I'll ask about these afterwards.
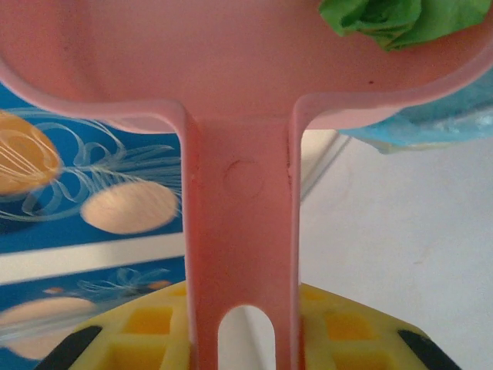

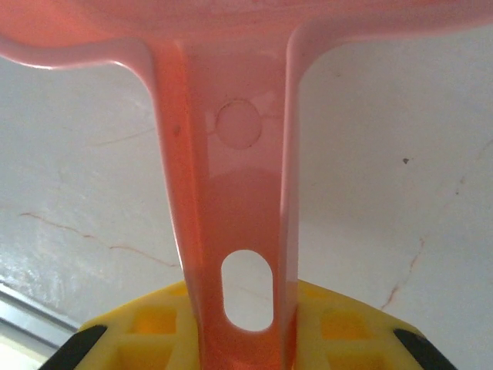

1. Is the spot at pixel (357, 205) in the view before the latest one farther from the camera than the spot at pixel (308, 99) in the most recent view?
Yes.
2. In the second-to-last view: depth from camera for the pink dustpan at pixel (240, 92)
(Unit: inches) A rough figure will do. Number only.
4
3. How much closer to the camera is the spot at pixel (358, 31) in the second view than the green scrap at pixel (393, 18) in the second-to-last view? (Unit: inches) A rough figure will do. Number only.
1
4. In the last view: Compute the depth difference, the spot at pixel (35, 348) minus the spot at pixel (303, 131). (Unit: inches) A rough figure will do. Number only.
4
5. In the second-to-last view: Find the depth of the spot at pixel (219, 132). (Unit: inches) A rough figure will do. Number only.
3
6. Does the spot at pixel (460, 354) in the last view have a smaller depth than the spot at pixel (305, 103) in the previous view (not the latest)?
No.
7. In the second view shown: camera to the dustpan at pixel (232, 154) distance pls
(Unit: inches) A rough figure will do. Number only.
3
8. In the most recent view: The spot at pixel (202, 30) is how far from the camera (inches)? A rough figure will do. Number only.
3
